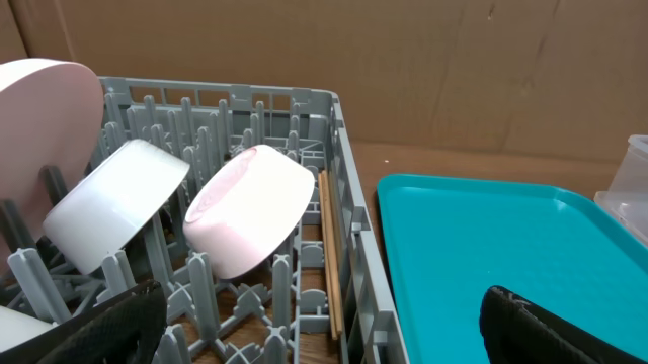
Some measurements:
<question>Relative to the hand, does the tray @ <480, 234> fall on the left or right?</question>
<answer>Right</answer>
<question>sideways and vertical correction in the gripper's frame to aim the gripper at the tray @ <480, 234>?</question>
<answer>0.187 m right and 0.156 m down</answer>
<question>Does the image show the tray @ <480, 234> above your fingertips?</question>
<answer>Yes</answer>
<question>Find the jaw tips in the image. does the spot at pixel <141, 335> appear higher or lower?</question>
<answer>Lower</answer>
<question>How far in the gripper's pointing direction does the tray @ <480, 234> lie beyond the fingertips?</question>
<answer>About 0.255 m</answer>
